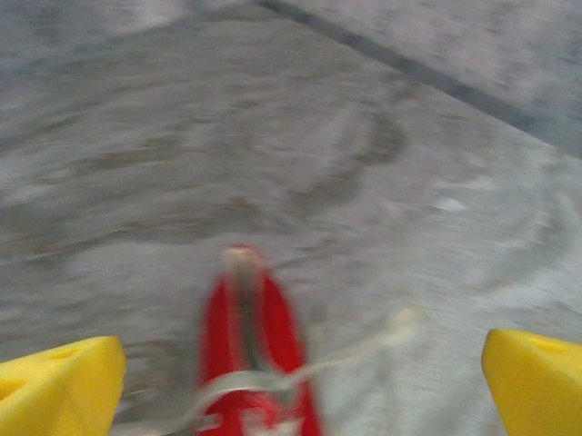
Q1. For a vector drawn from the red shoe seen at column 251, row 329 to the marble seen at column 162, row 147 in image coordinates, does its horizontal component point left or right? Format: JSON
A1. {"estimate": "left"}

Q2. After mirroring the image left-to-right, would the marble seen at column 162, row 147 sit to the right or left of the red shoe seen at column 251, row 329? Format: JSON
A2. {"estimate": "right"}

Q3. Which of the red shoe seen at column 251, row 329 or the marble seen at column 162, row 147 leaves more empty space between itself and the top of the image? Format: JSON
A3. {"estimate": "the red shoe"}

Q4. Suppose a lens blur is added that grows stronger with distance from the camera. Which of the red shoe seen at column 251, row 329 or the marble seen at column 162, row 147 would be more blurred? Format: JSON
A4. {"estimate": "the marble"}

